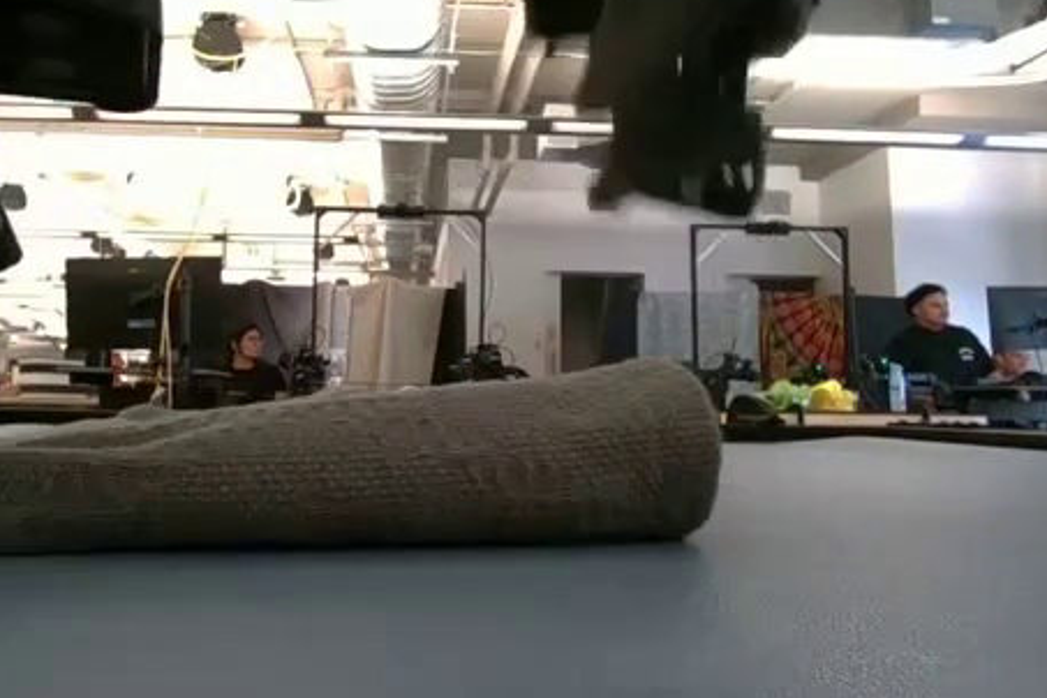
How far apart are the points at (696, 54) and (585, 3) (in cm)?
5.6
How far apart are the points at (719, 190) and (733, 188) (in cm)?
0.6
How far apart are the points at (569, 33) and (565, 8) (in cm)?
1.1
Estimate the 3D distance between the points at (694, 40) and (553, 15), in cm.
6.6
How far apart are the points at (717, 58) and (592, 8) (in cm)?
5.7
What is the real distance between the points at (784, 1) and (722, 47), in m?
0.028
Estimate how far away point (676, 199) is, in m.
0.336
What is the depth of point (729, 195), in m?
0.333
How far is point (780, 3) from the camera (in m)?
0.271
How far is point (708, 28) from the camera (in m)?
0.277
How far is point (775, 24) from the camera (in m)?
0.277
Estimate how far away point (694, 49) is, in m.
0.285
